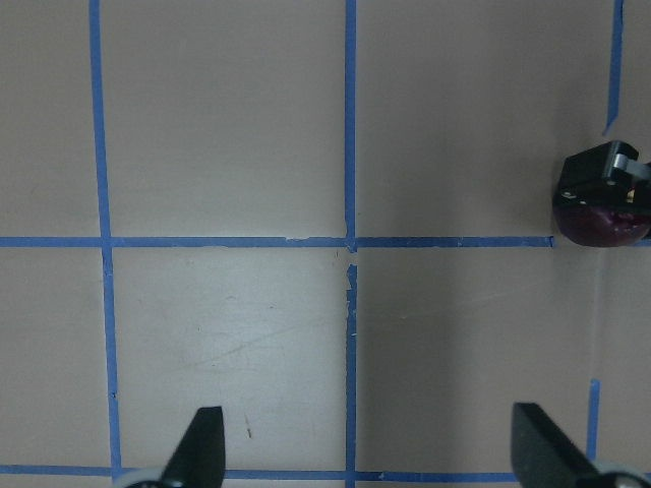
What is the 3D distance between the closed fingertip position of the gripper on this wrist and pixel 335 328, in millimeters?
303

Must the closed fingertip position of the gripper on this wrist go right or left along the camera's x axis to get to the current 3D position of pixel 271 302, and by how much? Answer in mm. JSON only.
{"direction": "left", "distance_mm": 68}

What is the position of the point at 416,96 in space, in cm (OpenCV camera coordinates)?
(8.2, -13.9, 43.6)

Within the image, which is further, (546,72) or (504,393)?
(504,393)

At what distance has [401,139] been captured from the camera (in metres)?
0.441

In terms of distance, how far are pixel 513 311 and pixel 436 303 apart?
0.074 metres

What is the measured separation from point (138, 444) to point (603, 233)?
1.563 ft

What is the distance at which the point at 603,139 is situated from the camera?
43.6cm

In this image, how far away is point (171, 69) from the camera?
43.9 cm

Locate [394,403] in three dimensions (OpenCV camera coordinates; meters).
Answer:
(0.065, 0.156, 0.469)

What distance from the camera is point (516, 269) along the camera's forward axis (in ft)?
1.481

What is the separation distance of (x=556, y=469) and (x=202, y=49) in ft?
1.424

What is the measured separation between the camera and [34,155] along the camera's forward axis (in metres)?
0.450

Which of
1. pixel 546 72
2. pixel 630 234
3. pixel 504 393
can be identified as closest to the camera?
pixel 630 234

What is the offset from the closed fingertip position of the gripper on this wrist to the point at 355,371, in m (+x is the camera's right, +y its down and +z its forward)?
(0.015, 0.067, 0.306)

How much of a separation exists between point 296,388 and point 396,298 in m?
0.134

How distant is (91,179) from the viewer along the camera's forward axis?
451 mm

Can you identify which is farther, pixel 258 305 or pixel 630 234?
pixel 258 305

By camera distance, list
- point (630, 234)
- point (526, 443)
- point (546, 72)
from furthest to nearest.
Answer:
point (546, 72)
point (630, 234)
point (526, 443)

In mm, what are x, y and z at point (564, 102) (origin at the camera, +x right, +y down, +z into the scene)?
(217, -133, 434)

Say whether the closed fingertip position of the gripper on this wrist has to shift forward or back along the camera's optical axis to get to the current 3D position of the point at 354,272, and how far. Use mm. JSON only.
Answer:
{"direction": "forward", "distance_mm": 295}

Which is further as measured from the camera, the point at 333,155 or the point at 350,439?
the point at 350,439

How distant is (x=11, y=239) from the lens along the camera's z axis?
18.05 inches

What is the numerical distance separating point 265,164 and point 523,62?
10.02 inches

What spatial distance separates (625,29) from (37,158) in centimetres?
55.9

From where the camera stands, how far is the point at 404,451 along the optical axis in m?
0.474

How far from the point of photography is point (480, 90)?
0.435 metres
